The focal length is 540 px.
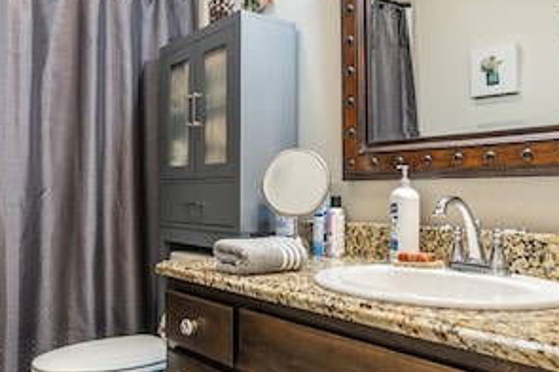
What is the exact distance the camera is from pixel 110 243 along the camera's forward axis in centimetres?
216

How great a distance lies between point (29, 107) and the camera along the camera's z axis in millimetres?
2038

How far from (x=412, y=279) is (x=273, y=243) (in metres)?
0.34

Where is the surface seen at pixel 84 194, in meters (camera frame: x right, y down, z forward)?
(-0.76, 0.03, 2.11)

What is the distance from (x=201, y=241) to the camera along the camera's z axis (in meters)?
1.92

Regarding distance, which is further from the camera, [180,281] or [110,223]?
[110,223]

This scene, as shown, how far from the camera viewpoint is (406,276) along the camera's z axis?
1.28 metres

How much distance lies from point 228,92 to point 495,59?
859 millimetres

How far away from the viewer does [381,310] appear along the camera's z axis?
2.81ft

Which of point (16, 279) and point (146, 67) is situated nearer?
point (16, 279)

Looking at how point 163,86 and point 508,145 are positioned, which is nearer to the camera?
point 508,145

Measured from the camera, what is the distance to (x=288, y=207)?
5.58ft

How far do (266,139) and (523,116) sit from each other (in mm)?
825

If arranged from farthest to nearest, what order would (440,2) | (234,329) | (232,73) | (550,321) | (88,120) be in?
(88,120) > (232,73) > (440,2) > (234,329) > (550,321)

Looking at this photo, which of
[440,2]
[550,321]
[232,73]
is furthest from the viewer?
[232,73]

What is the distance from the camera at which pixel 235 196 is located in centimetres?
176

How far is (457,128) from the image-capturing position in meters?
1.38

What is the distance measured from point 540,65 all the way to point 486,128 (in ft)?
0.60

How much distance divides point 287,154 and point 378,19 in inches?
19.2

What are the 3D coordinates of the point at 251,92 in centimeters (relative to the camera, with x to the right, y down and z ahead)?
(-9, -30, 177)

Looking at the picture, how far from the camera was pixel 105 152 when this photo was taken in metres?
2.18

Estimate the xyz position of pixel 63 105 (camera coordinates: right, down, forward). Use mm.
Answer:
(-833, -309, 2099)

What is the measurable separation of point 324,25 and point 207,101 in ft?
1.61
